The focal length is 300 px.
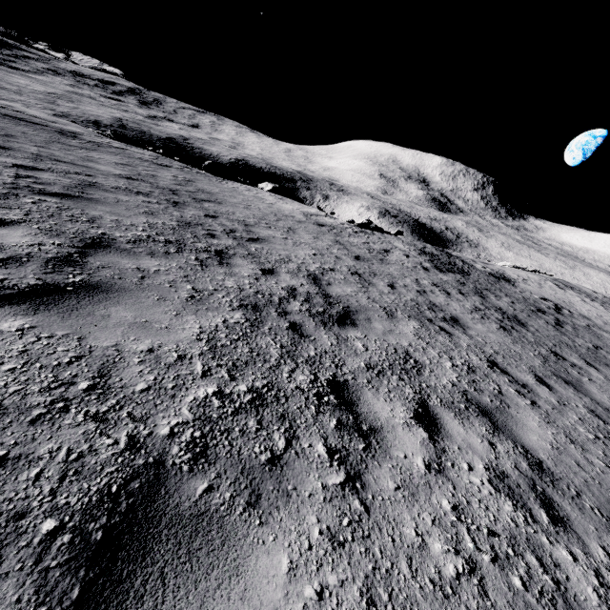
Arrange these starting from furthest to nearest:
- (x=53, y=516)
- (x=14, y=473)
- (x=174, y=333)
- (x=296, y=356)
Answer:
(x=296, y=356)
(x=174, y=333)
(x=14, y=473)
(x=53, y=516)

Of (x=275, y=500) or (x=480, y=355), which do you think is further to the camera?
(x=480, y=355)

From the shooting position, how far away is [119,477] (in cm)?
172

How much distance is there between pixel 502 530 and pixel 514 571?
312 mm

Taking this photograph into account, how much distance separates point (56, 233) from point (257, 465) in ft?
14.0

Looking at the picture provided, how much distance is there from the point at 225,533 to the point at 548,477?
338 centimetres

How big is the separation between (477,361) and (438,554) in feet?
14.4

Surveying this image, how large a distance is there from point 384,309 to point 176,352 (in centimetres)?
487

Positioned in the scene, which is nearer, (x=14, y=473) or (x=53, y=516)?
(x=53, y=516)

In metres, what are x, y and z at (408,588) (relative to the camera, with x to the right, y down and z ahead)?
(0.59, 1.62, 1.74)

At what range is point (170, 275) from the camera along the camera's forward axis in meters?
4.35

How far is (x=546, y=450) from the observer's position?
3.65m

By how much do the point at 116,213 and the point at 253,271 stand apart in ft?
9.75

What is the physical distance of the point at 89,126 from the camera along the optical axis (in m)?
69.4

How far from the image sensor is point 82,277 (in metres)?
3.43

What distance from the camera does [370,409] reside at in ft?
10.5

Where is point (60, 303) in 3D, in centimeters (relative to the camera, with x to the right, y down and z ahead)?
(-231, -1, 289)

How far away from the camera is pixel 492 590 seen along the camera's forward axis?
1.90 metres

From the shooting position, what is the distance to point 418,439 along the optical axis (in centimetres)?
302

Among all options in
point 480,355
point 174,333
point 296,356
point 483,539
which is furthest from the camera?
point 480,355

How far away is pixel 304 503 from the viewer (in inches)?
78.4

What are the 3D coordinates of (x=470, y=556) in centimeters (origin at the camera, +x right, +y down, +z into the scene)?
(112, 169, 206)

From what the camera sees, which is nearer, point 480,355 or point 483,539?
point 483,539
